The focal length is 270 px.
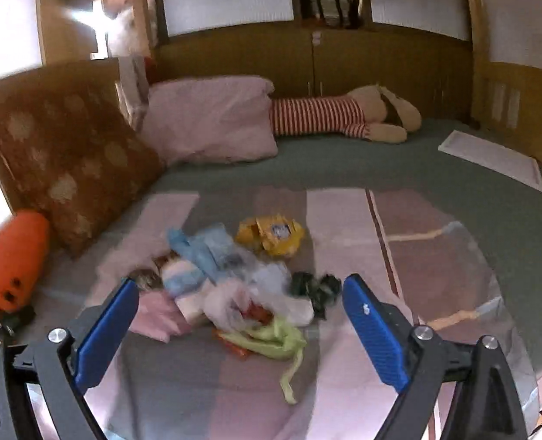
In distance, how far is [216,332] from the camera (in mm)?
331

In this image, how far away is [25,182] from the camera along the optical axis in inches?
16.36

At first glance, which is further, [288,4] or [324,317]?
[288,4]

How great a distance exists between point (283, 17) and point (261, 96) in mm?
616

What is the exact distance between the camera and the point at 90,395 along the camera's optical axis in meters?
0.24

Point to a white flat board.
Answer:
[493,162]

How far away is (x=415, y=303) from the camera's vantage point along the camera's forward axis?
359mm

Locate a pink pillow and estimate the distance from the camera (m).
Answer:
(212,122), 0.868 m

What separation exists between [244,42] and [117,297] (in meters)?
1.41

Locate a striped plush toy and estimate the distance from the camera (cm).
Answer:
(338, 116), 101.0 cm

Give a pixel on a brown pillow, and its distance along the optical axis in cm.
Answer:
[68, 162], 48.9 cm

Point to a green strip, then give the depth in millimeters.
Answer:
(281, 340), 297 millimeters

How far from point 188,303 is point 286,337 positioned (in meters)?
0.13

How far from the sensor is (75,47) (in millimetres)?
1634

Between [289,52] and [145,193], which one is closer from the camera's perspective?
[145,193]

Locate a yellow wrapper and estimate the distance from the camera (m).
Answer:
(271, 231), 0.457 m

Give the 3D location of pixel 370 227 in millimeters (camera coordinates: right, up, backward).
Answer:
(205, -18, -526)

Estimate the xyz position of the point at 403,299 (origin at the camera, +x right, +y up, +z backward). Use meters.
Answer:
(0.208, -0.125, -0.370)

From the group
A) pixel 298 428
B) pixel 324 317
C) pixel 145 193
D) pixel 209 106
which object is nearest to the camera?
pixel 298 428

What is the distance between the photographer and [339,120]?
101.3 centimetres

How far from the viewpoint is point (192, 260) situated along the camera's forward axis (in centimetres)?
39.4

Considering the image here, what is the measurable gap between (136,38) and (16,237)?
1234 mm

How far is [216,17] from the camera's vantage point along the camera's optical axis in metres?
1.12
